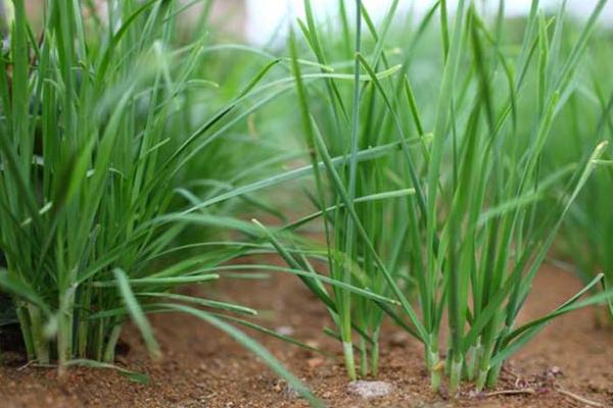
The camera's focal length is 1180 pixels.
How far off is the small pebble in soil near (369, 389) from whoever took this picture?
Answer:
24.5 inches
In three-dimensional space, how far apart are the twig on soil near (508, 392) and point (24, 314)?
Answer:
9.9 inches
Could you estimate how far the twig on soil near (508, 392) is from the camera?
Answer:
23.8 inches
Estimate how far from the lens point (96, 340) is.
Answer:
24.7 inches
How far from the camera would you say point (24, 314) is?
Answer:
23.8 inches
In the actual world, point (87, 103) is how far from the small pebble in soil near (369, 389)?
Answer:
8.2 inches
